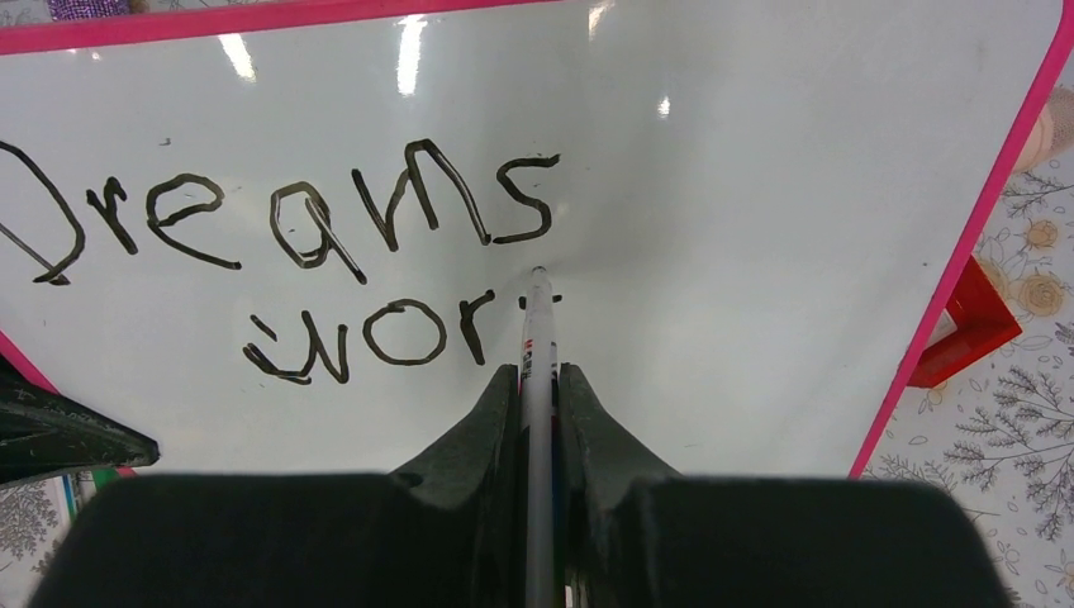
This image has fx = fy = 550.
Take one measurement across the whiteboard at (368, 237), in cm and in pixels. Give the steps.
Physical size: about 31.0 cm
Edges: (18, 237), (958, 237)
Apparent size = 958 - 18 = 940 px
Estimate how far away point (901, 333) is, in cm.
21.5
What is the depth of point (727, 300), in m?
0.200
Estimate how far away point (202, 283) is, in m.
0.185
